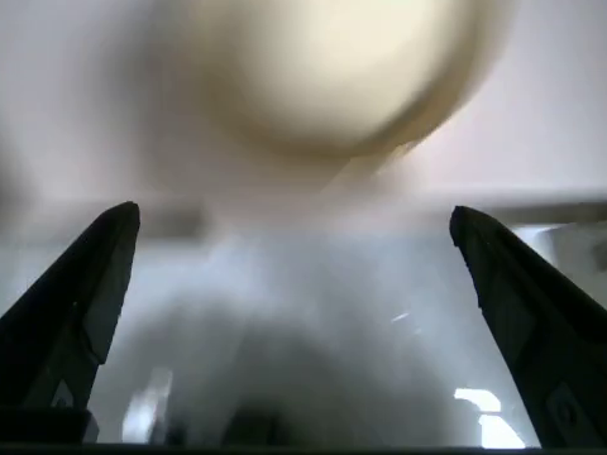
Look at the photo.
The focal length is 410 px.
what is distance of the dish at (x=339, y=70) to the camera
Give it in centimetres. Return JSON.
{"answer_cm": 23.3}

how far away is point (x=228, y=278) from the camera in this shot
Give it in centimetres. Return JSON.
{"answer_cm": 62.7}

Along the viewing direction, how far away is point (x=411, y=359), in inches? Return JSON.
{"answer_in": 23.1}

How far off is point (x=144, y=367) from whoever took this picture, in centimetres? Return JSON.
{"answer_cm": 65.0}

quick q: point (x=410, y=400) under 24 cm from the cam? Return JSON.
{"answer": false}

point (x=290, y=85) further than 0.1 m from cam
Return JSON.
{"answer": true}

